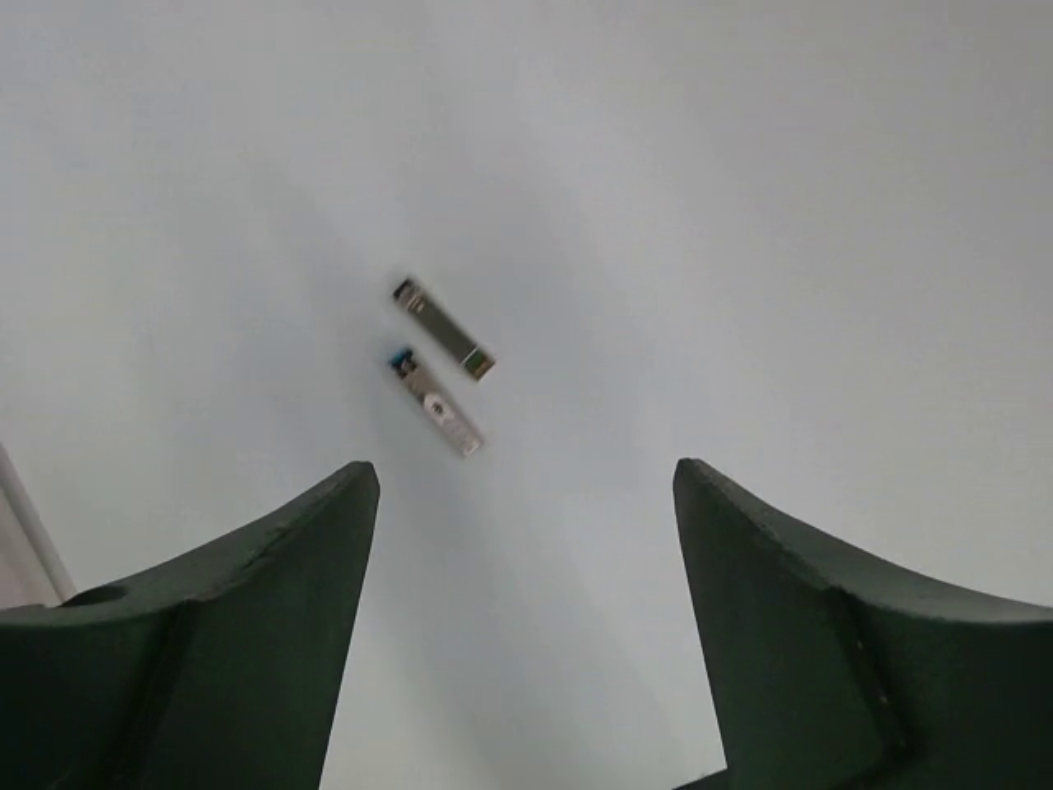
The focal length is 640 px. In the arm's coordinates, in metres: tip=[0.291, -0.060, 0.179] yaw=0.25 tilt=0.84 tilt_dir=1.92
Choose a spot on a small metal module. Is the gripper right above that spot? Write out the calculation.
Small metal module: at (415, 300)
Spot straight below the gripper: (566, 420)
Gap right in the picture ≈ -0.073 m
Gap up in the picture ≈ 0.059 m
Picture right, in the arm's axes = (cos(yaw), sin(yaw)) = (cos(0.25), sin(0.25)) = (0.969, 0.247)
Picture up, in the arm's axes = (-sin(yaw), cos(yaw)) = (-0.247, 0.969)
Move = gap right · picture right + gap up · picture up = -0.073 · (0.969, 0.247) + 0.059 · (-0.247, 0.969) = (-0.085, 0.039) m
Target = tip + move = (0.291, -0.060) + (-0.085, 0.039) = (0.206, -0.021) m
Length of the move = √((-0.085)² + 0.039²) = 0.094 m
Lined up (within 0.02 m)? 0.094 ≥ 0.02, so no
